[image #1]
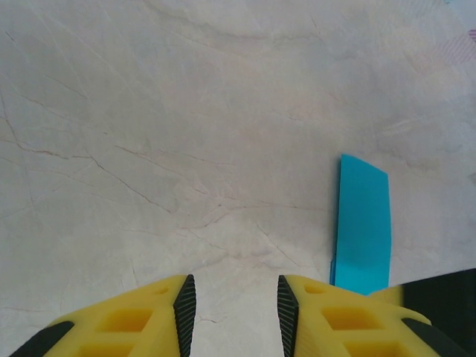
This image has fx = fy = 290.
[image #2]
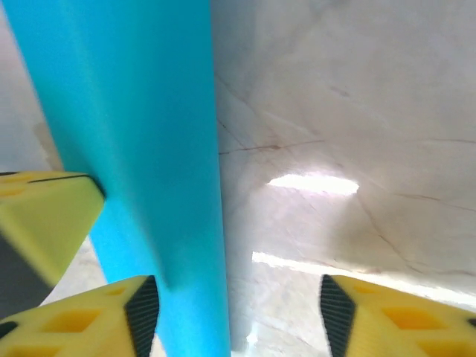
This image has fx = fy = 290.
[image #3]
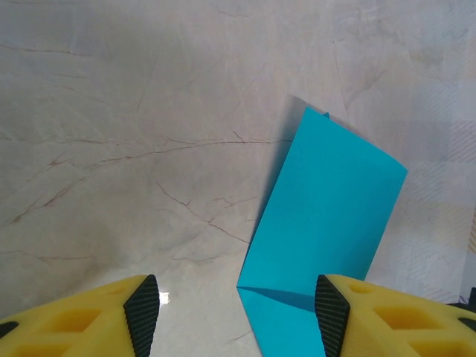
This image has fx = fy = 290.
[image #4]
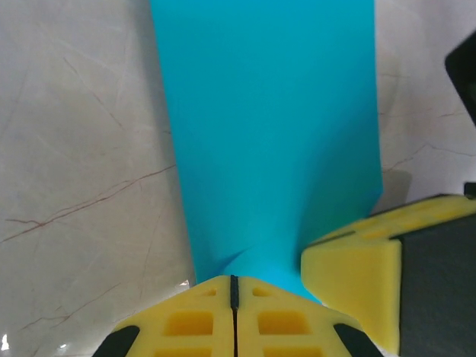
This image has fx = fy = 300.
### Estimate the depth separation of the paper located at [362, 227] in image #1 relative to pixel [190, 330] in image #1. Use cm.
22.0 cm

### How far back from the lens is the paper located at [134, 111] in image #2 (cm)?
9.3 cm

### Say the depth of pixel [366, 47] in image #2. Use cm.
6.6 cm

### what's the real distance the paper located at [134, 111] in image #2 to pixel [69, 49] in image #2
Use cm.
2.8 cm

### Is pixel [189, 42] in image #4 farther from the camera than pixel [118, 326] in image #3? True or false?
true

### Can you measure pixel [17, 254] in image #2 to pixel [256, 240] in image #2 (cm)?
8.0 cm

